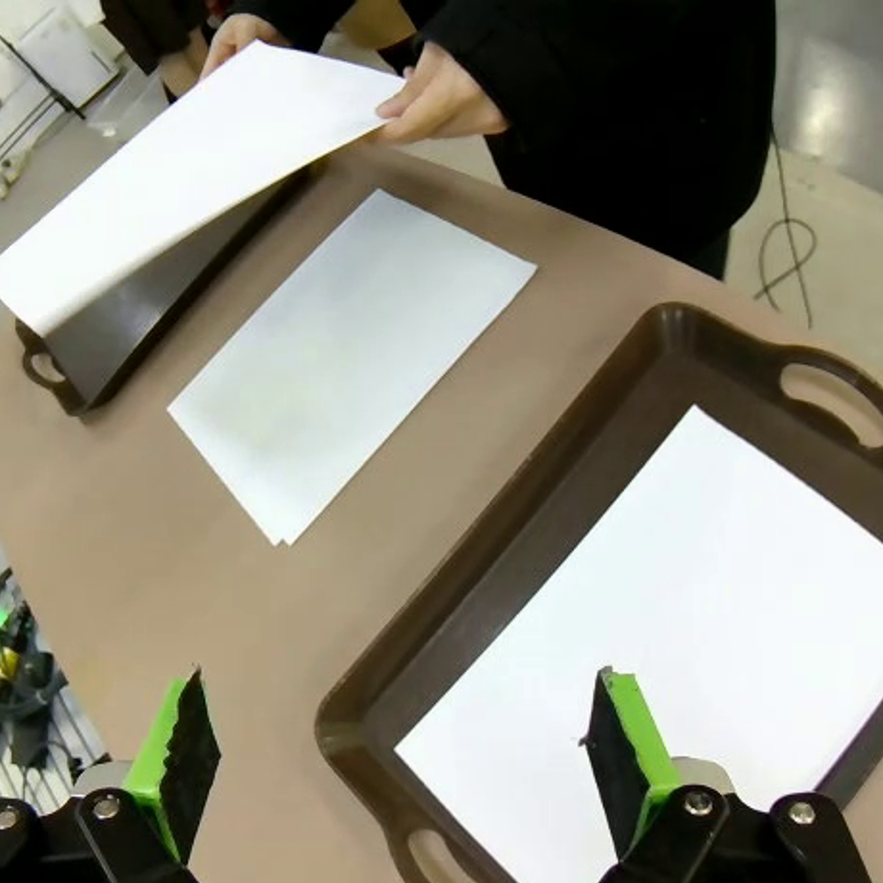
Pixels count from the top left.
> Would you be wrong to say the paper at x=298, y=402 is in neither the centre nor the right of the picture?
No.
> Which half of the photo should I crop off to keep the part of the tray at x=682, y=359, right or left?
Left.
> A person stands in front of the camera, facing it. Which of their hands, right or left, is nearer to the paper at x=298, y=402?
Right.
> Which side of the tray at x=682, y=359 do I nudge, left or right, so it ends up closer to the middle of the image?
Right.
